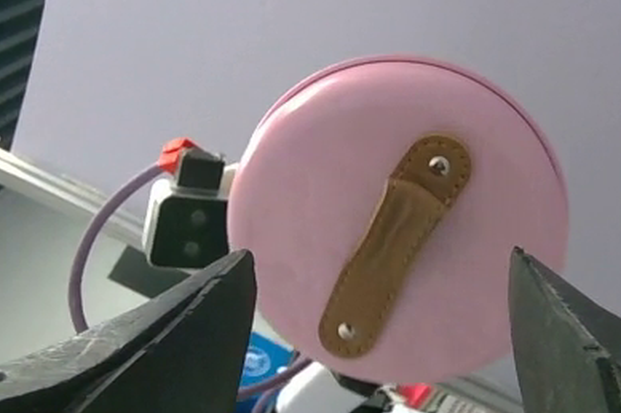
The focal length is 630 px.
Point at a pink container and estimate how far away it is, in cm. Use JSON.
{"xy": [320, 158], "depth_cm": 18.4}
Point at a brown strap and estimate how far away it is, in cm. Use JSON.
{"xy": [430, 176], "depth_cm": 17.9}
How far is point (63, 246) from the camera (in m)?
3.094
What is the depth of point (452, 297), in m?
0.192
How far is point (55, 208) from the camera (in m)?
0.850
